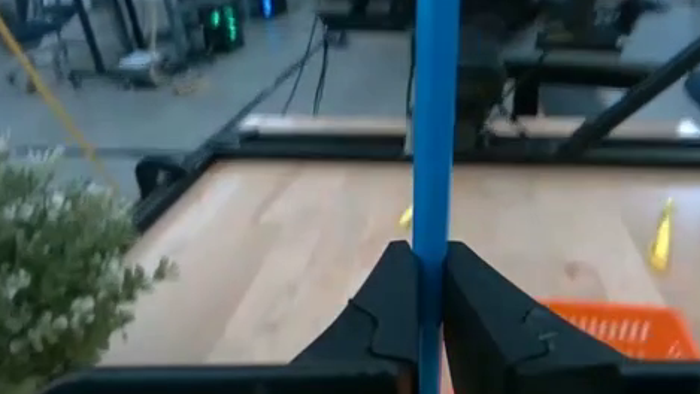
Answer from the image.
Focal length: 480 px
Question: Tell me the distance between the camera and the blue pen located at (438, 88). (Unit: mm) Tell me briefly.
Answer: It's about 84 millimetres away.

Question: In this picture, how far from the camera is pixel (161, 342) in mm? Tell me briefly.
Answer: It's 423 millimetres away.

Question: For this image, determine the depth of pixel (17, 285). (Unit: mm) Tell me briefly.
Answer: I'd estimate 233 millimetres.

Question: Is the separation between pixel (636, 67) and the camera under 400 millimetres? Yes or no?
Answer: No

